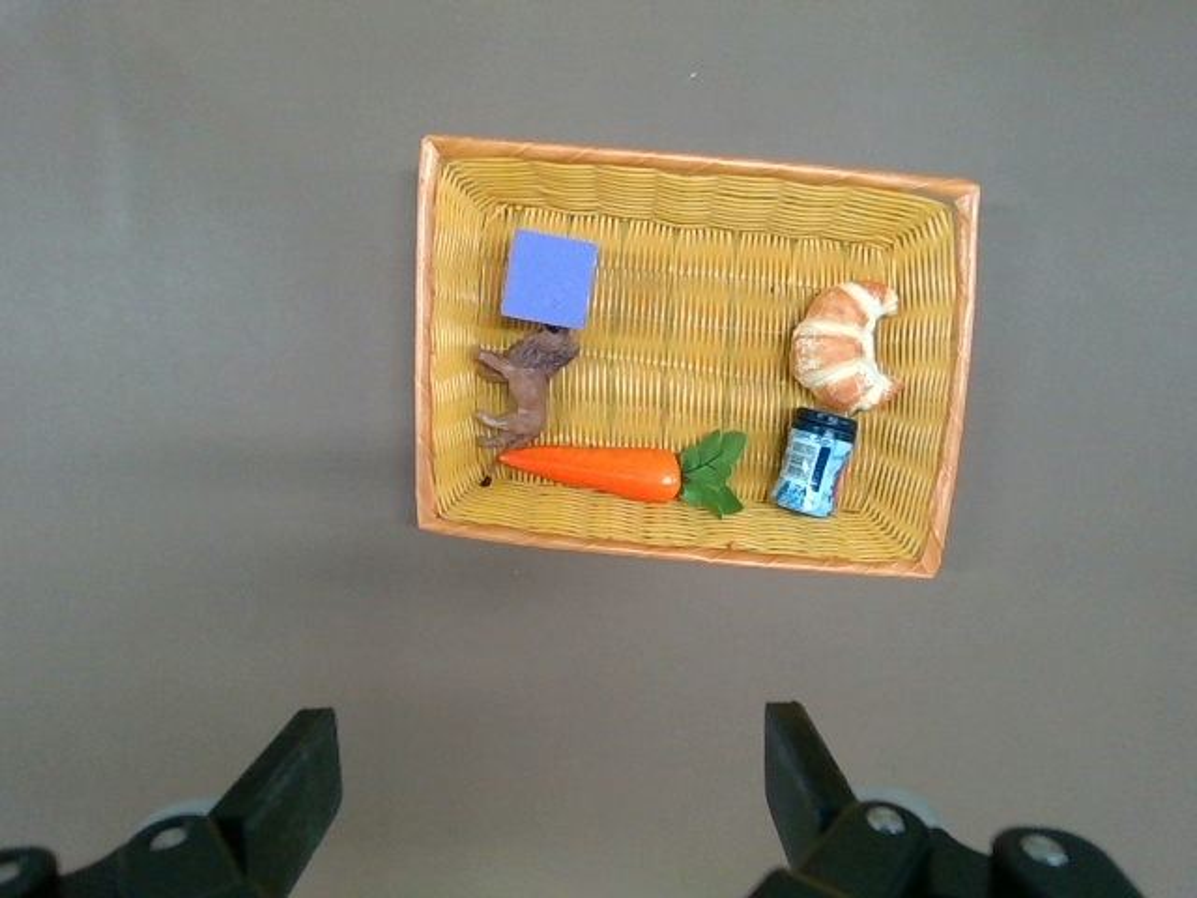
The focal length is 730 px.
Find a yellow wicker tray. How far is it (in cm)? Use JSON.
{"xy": [717, 247], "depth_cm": 56.4}
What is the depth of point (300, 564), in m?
0.605
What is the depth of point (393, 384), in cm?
58.5
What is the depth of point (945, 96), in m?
0.551
